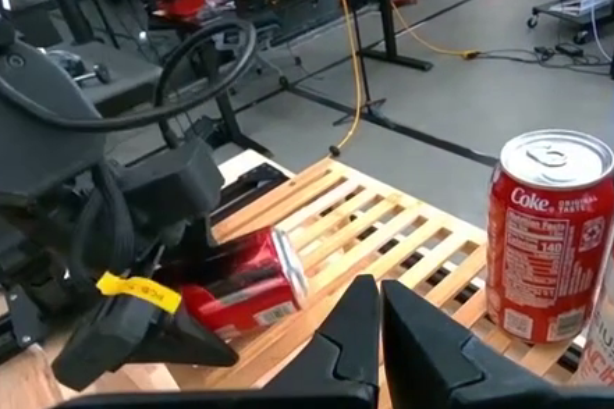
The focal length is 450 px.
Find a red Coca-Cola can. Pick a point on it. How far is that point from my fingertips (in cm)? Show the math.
Where the fingertips would meet: pixel (389, 293), depth ~ 10.9 cm
Red Coca-Cola can: pixel (242, 287), depth ~ 30.5 cm
Forward = object depth - fingertip depth = 30.5 - 10.9 = 19.6 cm
Right of the fingertips ~ -8.0 cm
Down from the fingertips ~ 2.9 cm
Distance = sqrt(forward**2 + right**2 + down**2) = sqrt(19.6**2 + (-8.0)**2 + 2.9**2) = 21.4 cm
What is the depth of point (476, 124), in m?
2.464
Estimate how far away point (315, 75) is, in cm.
340.2
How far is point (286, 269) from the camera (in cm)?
31.0
